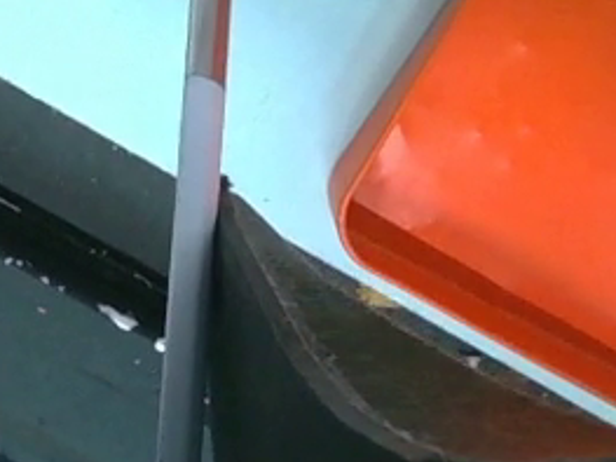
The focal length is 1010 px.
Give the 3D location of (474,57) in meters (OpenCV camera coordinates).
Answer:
(0.036, -0.039, 0.238)

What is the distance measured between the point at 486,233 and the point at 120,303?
0.300ft

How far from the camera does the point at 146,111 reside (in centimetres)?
23.7

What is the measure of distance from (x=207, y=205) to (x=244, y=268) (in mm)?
17

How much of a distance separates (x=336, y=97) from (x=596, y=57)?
57mm

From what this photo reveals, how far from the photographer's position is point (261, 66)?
235 mm

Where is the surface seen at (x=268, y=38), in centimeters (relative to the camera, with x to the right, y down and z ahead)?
(-0.9, -4.4, 23.2)

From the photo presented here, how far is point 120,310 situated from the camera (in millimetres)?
261

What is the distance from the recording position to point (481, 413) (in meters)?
0.08

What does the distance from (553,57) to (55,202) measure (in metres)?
0.12

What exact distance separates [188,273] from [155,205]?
139 mm

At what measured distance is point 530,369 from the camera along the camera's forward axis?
0.917 feet

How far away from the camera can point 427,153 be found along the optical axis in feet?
0.81

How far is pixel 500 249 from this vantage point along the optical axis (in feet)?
0.86

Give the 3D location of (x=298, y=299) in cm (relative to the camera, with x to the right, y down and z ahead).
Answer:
(-0.1, 0.6, 10.3)

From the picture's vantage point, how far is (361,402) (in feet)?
0.27

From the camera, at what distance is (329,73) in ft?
0.78
